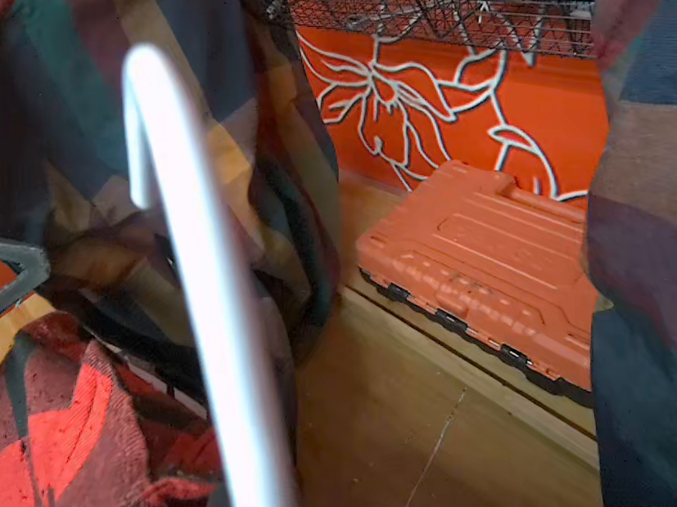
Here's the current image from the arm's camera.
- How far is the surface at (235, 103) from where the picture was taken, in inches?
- Maybe 18.5 inches.
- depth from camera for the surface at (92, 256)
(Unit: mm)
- Around 415 millimetres.
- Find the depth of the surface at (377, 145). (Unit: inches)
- Close to 31.4 inches.
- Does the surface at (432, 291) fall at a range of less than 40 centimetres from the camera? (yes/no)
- No
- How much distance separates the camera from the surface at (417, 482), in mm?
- I'd estimate 486 millimetres.
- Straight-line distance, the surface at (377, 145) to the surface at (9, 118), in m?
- 0.529 metres or so.
